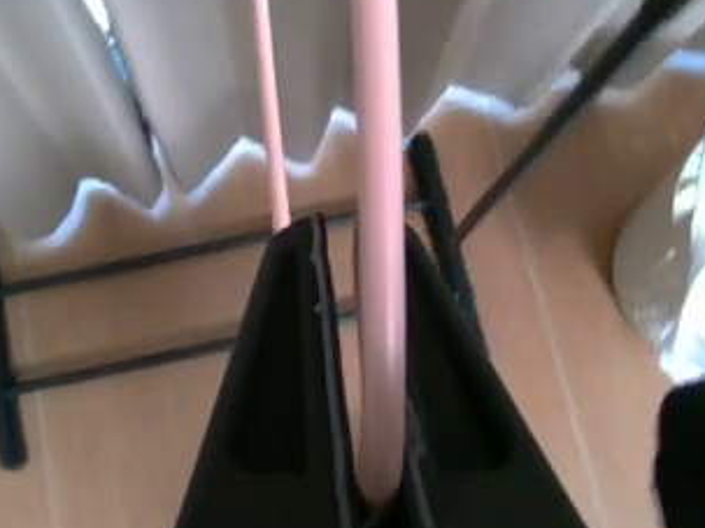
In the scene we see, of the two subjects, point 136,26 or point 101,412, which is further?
point 101,412

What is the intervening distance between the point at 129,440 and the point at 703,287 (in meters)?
0.814

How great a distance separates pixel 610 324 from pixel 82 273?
2.780ft

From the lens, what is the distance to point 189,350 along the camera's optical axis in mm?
1181

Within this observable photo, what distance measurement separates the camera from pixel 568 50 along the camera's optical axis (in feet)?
3.611

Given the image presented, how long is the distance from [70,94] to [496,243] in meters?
0.699

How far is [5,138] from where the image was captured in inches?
37.53

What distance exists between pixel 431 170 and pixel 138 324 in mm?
534

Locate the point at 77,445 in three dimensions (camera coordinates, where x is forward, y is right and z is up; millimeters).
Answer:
(1127, -420, -278)

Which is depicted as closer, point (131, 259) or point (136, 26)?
point (136, 26)

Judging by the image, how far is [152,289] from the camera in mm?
1207

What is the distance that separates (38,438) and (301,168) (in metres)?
0.601

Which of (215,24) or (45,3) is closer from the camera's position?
(45,3)

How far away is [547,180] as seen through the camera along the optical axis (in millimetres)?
1295

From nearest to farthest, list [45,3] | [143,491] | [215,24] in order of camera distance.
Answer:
[45,3] < [215,24] < [143,491]

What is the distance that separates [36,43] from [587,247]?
888 mm

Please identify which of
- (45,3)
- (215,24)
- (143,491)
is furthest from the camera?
(143,491)

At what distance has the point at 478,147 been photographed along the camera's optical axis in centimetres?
129.9

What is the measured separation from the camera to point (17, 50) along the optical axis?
0.829 meters

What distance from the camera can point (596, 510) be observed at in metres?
1.175

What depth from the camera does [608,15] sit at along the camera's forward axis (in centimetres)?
105.8

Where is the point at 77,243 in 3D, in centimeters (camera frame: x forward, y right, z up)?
(121.7, -45.1, 3.5)

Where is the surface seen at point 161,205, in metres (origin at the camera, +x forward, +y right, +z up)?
(1.244, -0.317, 0.097)
